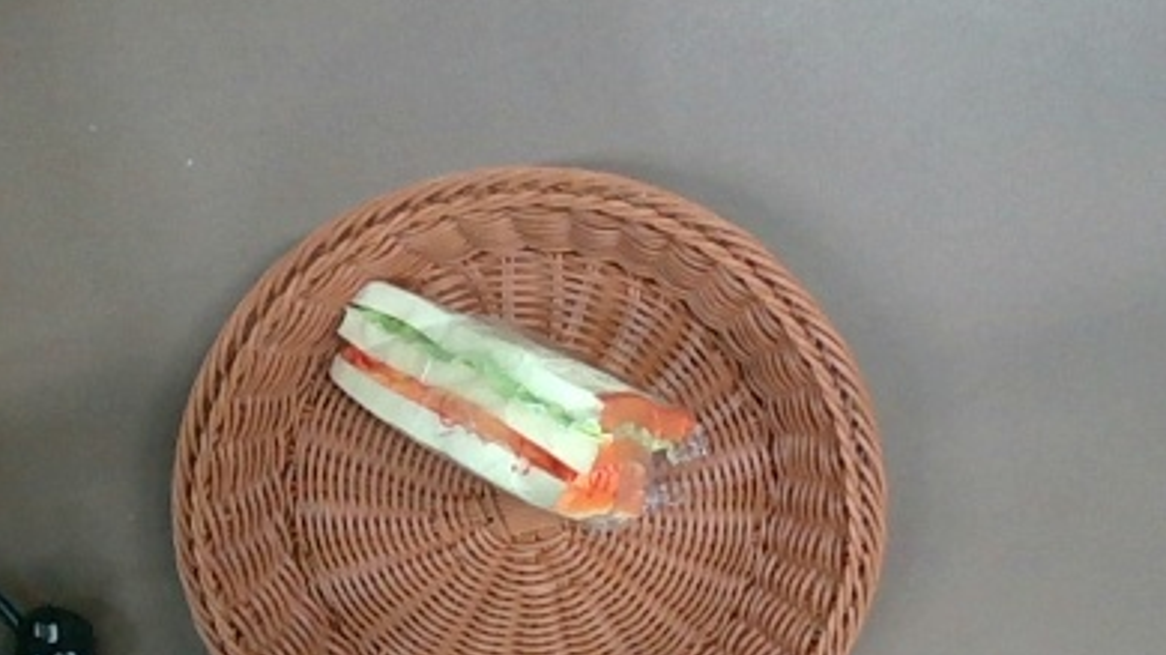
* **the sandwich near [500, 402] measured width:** 54 millimeters
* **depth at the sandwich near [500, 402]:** 434 millimeters
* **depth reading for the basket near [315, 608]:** 515 millimeters
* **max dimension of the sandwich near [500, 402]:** 138 millimeters
